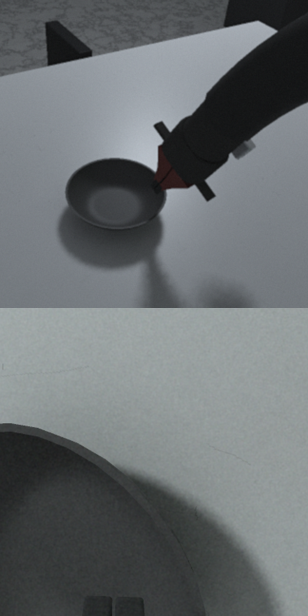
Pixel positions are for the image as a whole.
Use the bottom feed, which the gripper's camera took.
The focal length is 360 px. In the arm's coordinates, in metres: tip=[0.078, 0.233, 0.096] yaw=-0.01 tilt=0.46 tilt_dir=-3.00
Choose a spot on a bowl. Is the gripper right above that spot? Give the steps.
Bowl: at (52, 543)
Going straight down, the gripper lands at: (162, 539)
Error right in the picture ~ -0.058 m
Error up in the picture ~ -0.029 m
Picture right, in the arm's axes = (cos(yaw), sin(yaw)) = (cos(-0.01), sin(-0.01)) = (1.000, -0.010)
Picture up, in the arm's axes = (-sin(yaw), cos(yaw)) = (0.010, 1.000)
Move = error right * picture right + error up * picture up = -0.058 * (1.000, -0.010) + (-0.029) * (0.010, 1.000) = (-0.058, -0.028) m
Target = tip + move = (0.078, 0.233) + (-0.058, -0.028) = (0.020, 0.205) m
Length of the move = sqrt((-0.058)**2 + (-0.028)**2) = 0.064 m
Lined up (within 0.02 m)? 0.064 >= 0.02, so no
